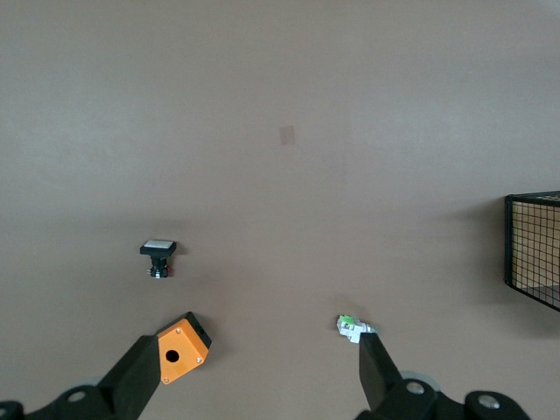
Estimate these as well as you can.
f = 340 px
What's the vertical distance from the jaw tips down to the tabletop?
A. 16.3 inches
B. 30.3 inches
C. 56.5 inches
A
